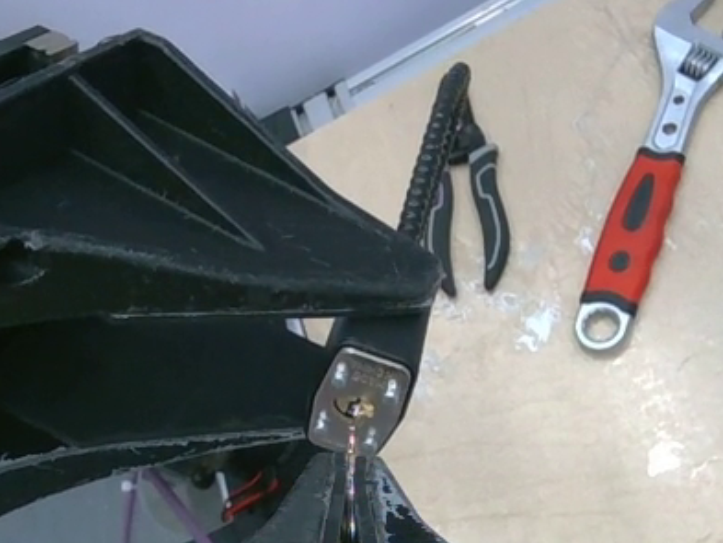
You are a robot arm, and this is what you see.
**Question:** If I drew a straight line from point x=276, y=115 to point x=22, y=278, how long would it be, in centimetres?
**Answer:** 58.5 cm

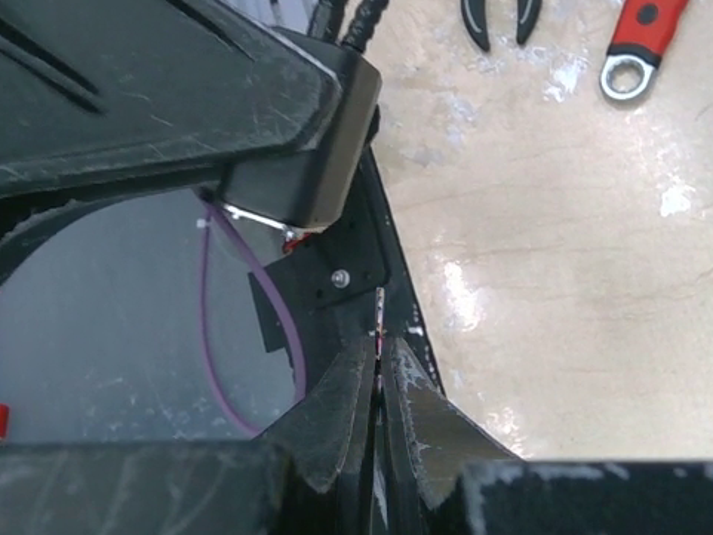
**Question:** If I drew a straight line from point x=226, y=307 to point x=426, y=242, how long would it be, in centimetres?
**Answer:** 17.7 cm

